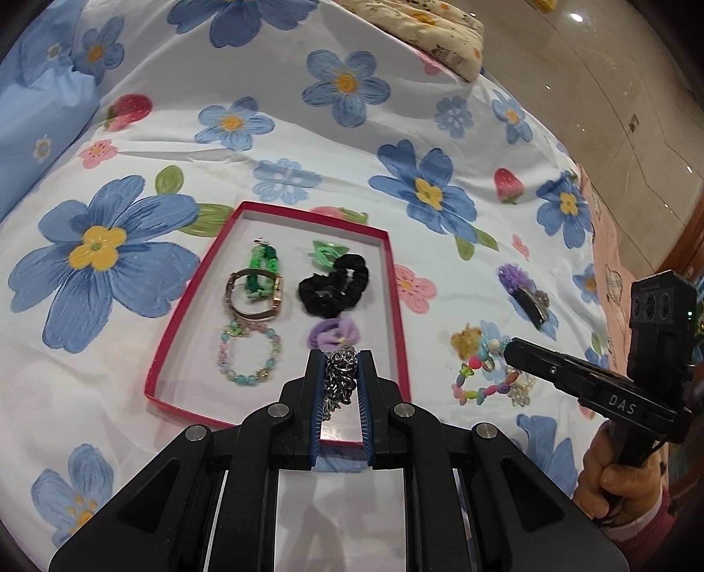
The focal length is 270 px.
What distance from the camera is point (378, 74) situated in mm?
413

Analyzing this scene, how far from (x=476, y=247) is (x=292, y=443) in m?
0.529

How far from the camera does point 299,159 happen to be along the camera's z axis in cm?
44.6

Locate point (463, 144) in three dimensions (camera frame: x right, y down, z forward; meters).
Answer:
(0.302, -0.355, 0.546)

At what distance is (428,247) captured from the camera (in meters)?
0.425

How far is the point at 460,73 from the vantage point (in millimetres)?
434

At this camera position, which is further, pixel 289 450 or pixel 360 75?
pixel 360 75

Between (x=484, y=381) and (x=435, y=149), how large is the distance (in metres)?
0.509

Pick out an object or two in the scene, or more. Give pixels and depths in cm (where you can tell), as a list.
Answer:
- black scrunchie [334,286]: 29.8 cm
- watch [255,299]: 27.5 cm
- silver chain [339,379]
- bed [308,145]: 45.9 cm
- red tray [394,309]: 29.3 cm

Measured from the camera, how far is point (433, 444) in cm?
6.2

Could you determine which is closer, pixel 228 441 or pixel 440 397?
pixel 228 441

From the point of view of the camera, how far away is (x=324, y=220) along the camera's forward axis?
1.221ft

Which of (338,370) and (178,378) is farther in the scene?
(178,378)

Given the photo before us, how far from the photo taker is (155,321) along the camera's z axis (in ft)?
0.696

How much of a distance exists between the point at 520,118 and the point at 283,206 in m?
0.704

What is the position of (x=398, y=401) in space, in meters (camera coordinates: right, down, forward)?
(0.020, 0.038, 0.086)

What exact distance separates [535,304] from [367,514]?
0.457m

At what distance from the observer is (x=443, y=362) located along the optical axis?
28.7 centimetres
